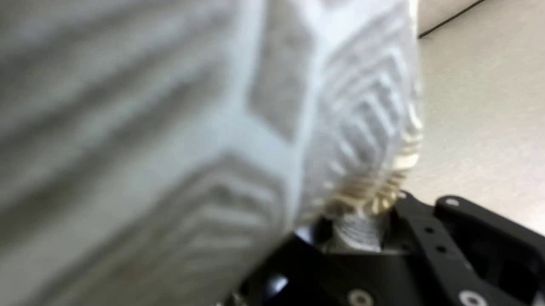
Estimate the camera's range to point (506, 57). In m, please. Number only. 0.467
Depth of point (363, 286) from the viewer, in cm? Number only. 7.3
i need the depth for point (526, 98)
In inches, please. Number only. 17.1
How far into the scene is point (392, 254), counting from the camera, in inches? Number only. 3.8
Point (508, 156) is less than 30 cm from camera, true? Nope.
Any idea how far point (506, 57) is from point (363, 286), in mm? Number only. 540
